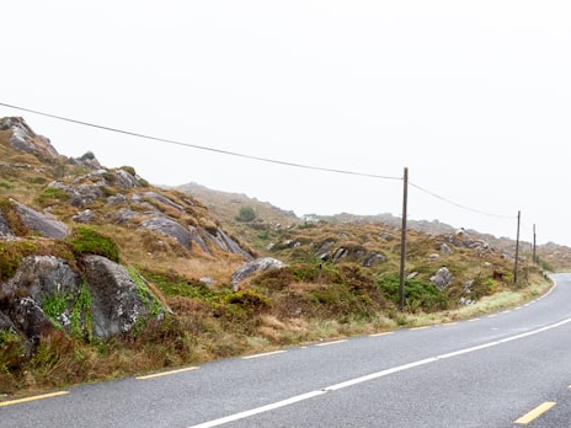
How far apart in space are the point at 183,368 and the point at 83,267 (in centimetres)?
268

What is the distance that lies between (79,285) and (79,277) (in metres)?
0.18

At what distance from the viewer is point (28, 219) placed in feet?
103

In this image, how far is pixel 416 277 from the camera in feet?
163

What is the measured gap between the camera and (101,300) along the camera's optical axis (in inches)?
502

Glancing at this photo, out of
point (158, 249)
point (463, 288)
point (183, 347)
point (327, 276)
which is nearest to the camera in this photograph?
point (183, 347)

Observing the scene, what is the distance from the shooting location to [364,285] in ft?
85.6

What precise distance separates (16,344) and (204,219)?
126ft

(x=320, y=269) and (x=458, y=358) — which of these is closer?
(x=458, y=358)

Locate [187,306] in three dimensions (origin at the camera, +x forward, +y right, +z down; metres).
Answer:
(15.99, -2.27, 2.16)

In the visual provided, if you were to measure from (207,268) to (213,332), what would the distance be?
19.6 m

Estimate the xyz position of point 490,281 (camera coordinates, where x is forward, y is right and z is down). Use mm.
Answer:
(48953, 13852, 4726)

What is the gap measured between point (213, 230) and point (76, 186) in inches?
391

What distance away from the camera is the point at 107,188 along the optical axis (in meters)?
47.8

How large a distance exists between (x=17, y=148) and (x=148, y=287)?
167ft

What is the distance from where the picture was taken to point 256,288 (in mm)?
21892

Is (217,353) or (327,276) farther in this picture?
(327,276)

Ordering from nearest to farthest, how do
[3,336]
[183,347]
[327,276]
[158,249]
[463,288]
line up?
[3,336] < [183,347] < [327,276] < [158,249] < [463,288]

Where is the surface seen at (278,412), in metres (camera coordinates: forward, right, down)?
(8.84, -0.09, 2.56)

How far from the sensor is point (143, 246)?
37.1 m

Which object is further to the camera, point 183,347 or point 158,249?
point 158,249

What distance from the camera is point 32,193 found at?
45.9 metres

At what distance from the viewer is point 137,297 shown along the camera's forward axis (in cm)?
1342
